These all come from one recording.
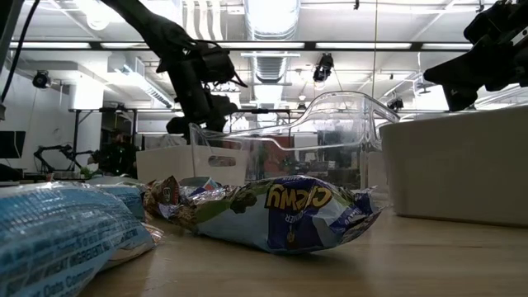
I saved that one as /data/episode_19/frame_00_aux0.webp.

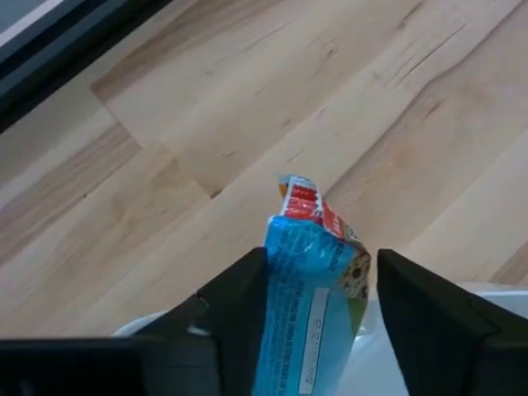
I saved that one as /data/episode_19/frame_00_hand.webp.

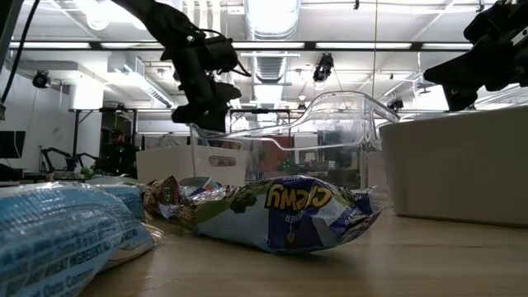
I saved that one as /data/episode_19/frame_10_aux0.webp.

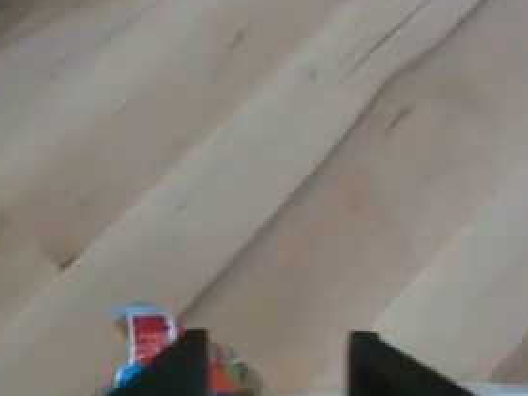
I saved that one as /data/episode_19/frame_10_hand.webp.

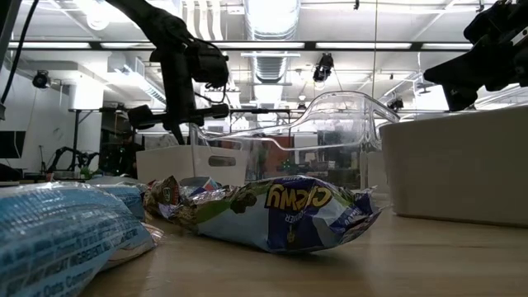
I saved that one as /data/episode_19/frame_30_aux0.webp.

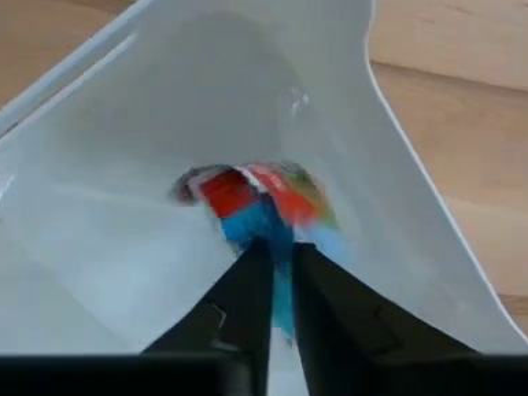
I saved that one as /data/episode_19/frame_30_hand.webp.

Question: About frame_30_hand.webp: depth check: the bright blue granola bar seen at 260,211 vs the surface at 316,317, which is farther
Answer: the bright blue granola bar seen at 260,211

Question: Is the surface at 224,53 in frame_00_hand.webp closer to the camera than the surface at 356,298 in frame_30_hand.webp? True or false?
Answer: false

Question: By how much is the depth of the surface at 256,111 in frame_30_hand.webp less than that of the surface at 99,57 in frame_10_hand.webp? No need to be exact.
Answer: 5 cm

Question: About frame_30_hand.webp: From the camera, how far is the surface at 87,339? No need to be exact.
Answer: about 19 cm

